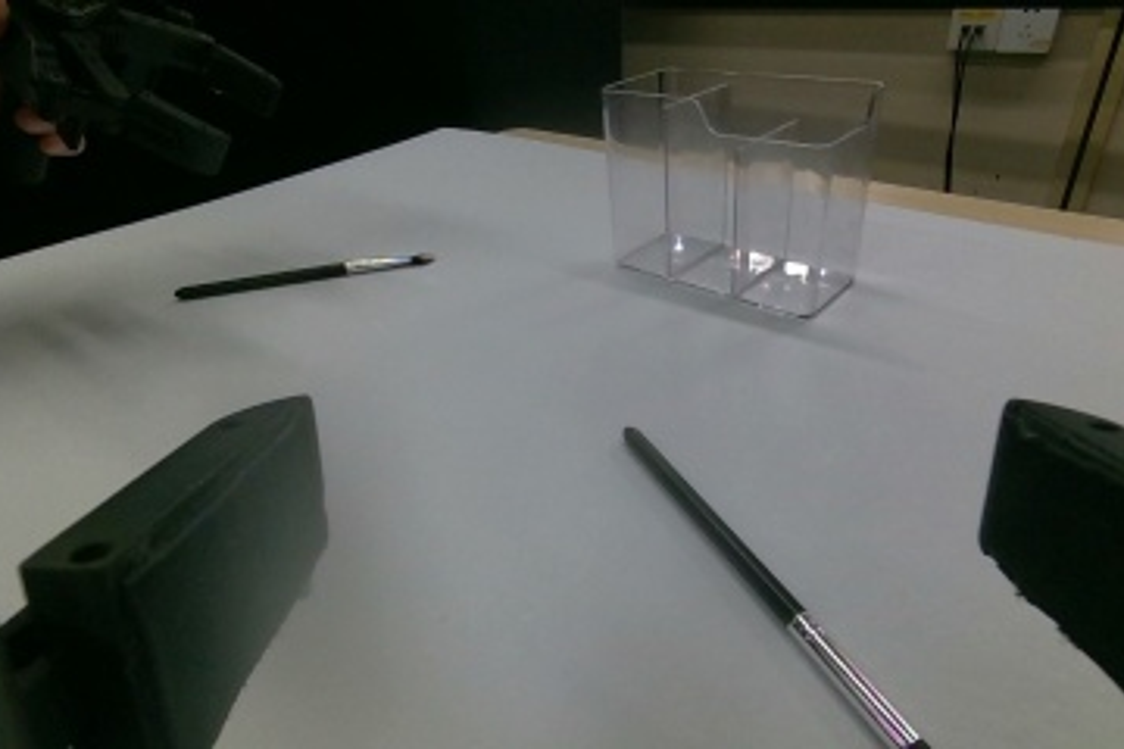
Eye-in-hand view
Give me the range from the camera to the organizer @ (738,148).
Its depth is about 31.1 centimeters.
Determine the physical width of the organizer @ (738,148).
I'd estimate 13.1 centimeters.
